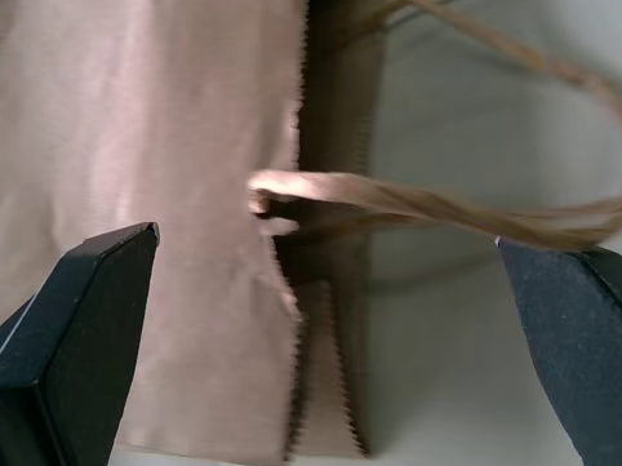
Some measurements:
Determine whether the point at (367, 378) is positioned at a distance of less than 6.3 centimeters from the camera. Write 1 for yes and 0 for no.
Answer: 0
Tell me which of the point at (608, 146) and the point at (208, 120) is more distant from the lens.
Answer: Between the point at (608, 146) and the point at (208, 120), the object deeper in the scene is the point at (208, 120).
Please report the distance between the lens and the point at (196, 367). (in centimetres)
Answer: As far as I can tell, the point at (196, 367) is 13.7 centimeters from the camera.
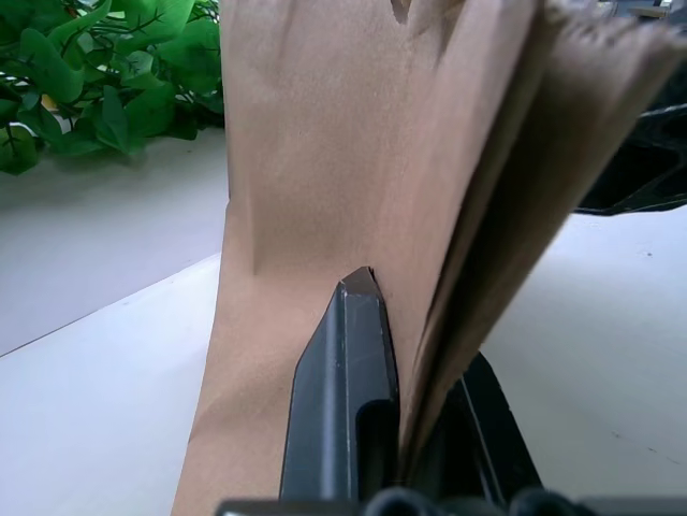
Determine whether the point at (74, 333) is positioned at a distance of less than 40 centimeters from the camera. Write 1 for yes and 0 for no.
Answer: 1
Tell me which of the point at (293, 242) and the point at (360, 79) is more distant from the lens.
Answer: Between the point at (293, 242) and the point at (360, 79), the object deeper in the scene is the point at (293, 242).
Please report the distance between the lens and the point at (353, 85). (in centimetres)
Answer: As far as I can tell, the point at (353, 85) is 10.1 centimeters from the camera.
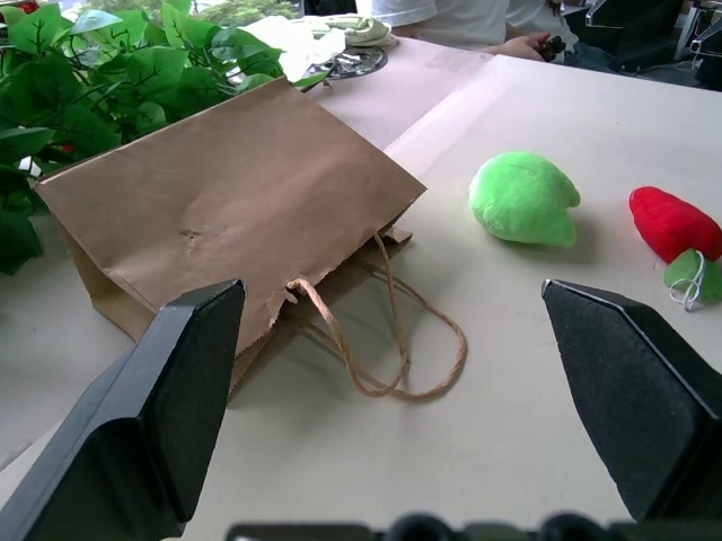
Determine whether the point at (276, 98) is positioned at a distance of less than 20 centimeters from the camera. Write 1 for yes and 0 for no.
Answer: 0
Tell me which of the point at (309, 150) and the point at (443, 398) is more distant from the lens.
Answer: Between the point at (309, 150) and the point at (443, 398), the object deeper in the scene is the point at (309, 150).
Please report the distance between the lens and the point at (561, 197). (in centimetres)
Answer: As far as I can tell, the point at (561, 197) is 31.5 centimeters from the camera.
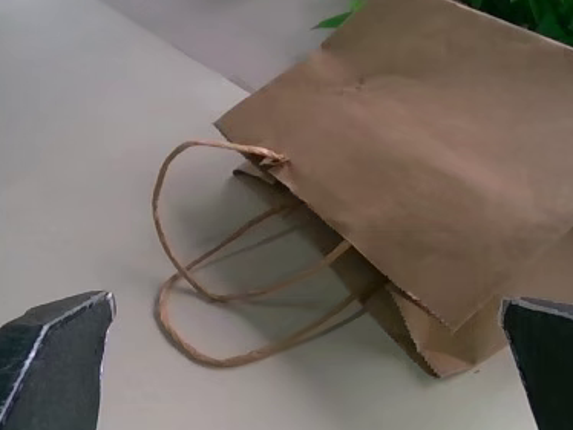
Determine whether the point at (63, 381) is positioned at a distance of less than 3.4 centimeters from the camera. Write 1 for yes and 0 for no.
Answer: 0
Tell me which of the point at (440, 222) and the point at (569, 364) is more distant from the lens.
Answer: Between the point at (440, 222) and the point at (569, 364), the object deeper in the scene is the point at (440, 222).
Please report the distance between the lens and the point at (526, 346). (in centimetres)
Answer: As far as I can tell, the point at (526, 346) is 9.9 centimeters from the camera.
